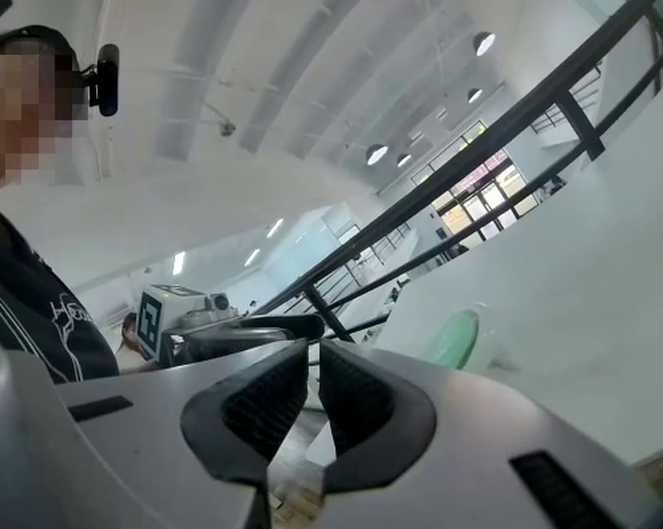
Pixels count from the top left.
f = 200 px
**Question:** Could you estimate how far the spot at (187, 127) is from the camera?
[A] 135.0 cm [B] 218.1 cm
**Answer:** [B] 218.1 cm

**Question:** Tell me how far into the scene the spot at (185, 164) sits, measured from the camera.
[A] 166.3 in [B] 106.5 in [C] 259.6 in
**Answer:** [B] 106.5 in

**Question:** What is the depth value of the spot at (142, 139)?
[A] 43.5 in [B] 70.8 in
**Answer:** [B] 70.8 in

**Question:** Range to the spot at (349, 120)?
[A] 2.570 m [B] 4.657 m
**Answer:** [B] 4.657 m

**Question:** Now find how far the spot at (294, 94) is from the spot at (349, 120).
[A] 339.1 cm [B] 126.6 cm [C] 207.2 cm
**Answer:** [C] 207.2 cm

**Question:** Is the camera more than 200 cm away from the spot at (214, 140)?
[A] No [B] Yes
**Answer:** [B] Yes

